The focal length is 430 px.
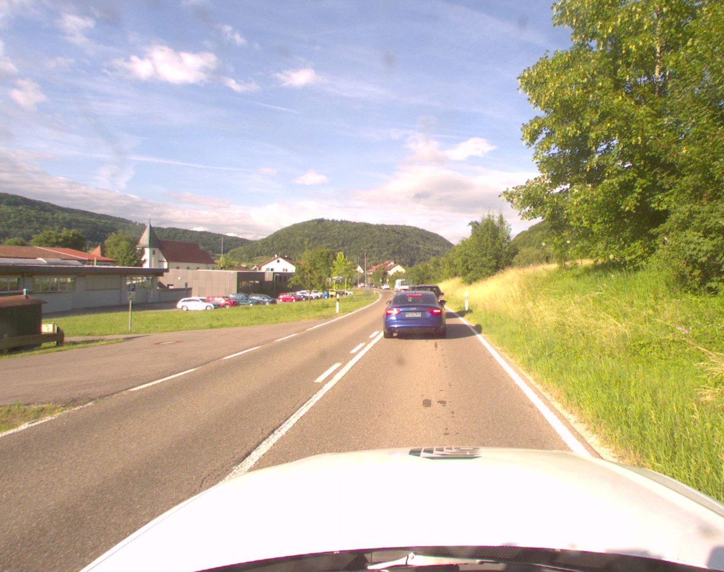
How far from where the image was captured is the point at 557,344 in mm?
8065

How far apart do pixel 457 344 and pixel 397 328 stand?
5.88ft

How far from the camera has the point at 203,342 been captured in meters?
14.5

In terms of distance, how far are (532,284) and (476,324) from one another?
1181 cm

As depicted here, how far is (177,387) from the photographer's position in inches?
283

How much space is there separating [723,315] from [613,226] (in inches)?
289

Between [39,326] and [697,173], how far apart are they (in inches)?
901

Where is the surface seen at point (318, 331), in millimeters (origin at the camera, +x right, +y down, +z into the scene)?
(-1331, 1538, 15270)

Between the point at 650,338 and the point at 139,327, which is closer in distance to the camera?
the point at 650,338

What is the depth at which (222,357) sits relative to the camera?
9977 mm

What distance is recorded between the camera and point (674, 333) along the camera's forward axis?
694 cm

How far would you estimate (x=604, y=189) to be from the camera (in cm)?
1150

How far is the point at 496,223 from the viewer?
1736 inches

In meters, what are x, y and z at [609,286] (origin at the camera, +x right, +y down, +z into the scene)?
(7.89, 0.03, 12.54)

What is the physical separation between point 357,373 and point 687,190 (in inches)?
321

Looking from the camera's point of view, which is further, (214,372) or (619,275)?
(619,275)

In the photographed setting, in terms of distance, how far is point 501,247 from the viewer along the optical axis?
4451 cm

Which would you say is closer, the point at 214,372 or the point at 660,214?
the point at 214,372

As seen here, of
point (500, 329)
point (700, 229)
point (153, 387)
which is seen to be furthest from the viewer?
point (500, 329)

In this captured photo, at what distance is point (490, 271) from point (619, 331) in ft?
124

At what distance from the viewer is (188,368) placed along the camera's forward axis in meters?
8.96

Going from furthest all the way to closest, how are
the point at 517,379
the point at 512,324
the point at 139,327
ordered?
the point at 139,327
the point at 512,324
the point at 517,379

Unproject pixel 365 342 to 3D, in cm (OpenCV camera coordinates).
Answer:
(19, 151, 1197)
